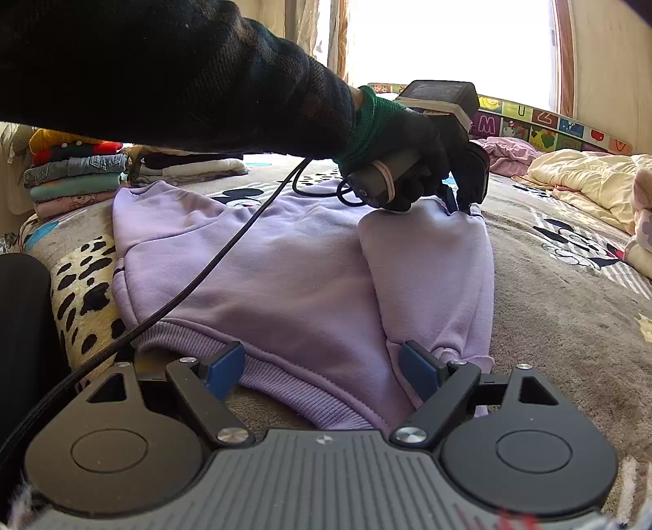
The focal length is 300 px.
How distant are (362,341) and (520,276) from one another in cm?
20.4

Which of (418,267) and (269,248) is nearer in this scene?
(418,267)

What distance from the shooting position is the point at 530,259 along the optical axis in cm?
29.3

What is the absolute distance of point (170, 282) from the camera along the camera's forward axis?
0.192 m

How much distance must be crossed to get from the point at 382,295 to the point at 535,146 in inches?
69.46

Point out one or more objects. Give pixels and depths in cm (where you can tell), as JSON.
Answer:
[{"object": "black cable", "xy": [204, 277]}, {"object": "lilac sweatshirt", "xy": [285, 285], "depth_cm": 20.3}, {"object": "ribbed hem", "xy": [285, 383], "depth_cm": 13.8}]

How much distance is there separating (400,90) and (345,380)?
1904 mm

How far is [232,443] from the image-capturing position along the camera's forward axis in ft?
0.176

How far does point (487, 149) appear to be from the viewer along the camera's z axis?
3.675 feet

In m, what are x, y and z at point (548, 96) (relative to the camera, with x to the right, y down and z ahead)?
(1.355, -1.069, 1.192)

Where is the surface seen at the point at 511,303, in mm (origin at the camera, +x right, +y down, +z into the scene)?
(152, 22, 210)

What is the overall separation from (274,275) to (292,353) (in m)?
0.078

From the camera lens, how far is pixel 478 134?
1.455 meters

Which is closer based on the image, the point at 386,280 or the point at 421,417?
the point at 421,417

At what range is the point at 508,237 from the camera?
36.1 cm

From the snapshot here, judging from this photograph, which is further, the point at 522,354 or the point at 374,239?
the point at 374,239

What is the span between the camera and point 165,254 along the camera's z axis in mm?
226

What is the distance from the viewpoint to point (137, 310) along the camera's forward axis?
0.159m
